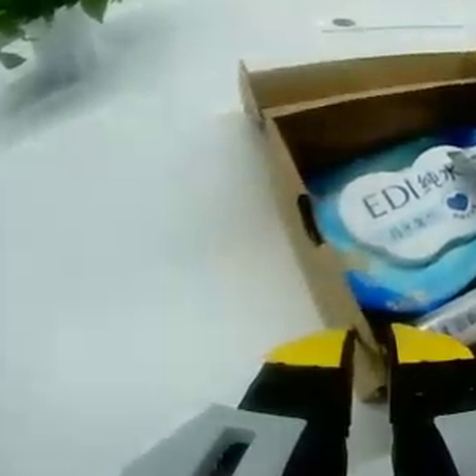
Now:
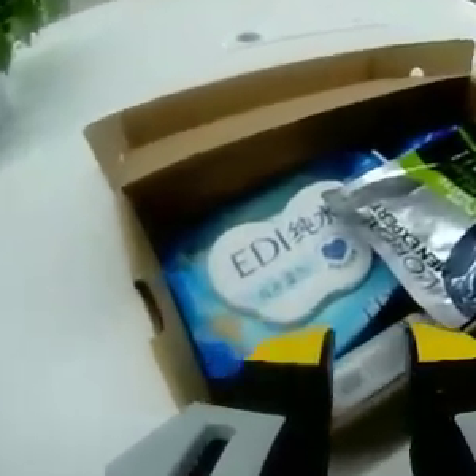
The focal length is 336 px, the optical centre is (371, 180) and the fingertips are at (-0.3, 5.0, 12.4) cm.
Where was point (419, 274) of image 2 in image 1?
out of view
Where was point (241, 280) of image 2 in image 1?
[373, 220]
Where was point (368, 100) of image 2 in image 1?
out of view
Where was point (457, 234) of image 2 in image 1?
out of view
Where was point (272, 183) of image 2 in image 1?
[400, 142]
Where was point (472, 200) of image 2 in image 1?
out of view
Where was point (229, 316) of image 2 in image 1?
[358, 252]
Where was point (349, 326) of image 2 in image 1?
[468, 269]
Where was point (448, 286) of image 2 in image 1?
out of view
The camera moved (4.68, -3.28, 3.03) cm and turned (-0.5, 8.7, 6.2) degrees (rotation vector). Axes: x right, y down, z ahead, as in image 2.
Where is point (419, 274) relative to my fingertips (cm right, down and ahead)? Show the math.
Match in image 1: out of view, so can't triangulate
Depth ≈ 16.4 cm
Right of the camera ≈ 2.5 cm
Down from the camera ≈ 4.8 cm
From the fingertips = (right, down, depth) − fingertips = (2.5, 4.8, 16.4) − (-0.3, 5.0, 12.4) = (2.8, -0.2, 4.0) cm
Would the fingertips close on that exact spot? no
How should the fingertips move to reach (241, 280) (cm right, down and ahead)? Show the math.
Match in image 1: (373, 220)
Lens distortion: too large to triangulate
Depth ≈ 18.0 cm
Right of the camera ≈ -7.6 cm
Down from the camera ≈ 5.8 cm
From the fingertips = (right, down, depth) − fingertips = (-7.6, 5.8, 18.0) − (-0.3, 5.0, 12.4) = (-7.3, 0.8, 5.6) cm
Would the fingertips close on that exact spot? no
